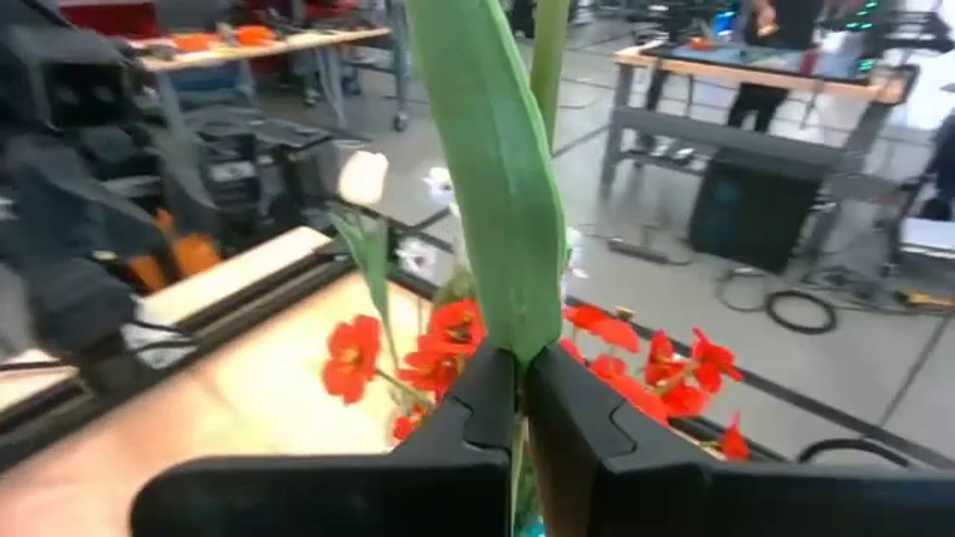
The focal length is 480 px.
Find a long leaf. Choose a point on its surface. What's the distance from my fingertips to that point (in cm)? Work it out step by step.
Where the fingertips would meet: pixel (527, 354), depth ≈ 10.9 cm
Long leaf: pixel (491, 179), depth ≈ 8.8 cm
Ahead = object depth − fingertip depth = 8.8 − 10.9 = -2.1 cm
Right of the fingertips ≈ -0.8 cm
Down from the fingertips ≈ -3.5 cm
Distance = √(ahead² + right² + down²) = √((-2.1)² + (-0.8)² + (-3.5)²) = 4.2 cm
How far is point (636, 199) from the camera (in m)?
3.192
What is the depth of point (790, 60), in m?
2.458
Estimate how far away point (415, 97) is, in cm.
450.4
